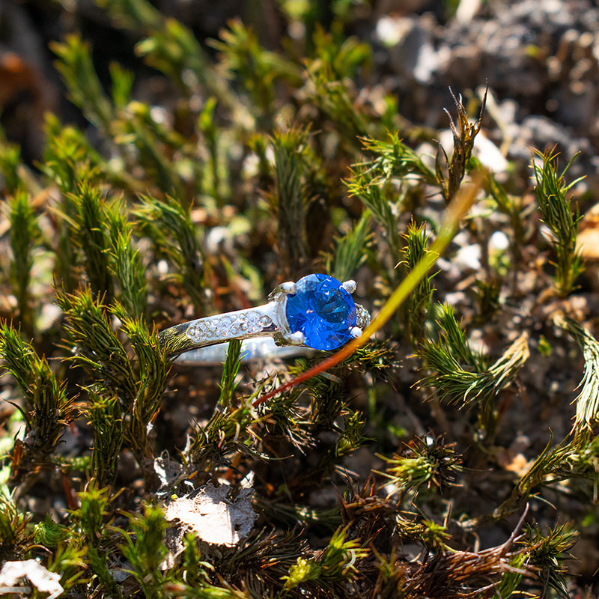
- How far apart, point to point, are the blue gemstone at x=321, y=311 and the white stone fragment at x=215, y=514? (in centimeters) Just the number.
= 1.9
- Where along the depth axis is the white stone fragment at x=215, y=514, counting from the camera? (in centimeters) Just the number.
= 7.0
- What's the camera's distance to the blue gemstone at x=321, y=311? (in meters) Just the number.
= 0.074
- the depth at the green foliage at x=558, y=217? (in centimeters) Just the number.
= 7.8
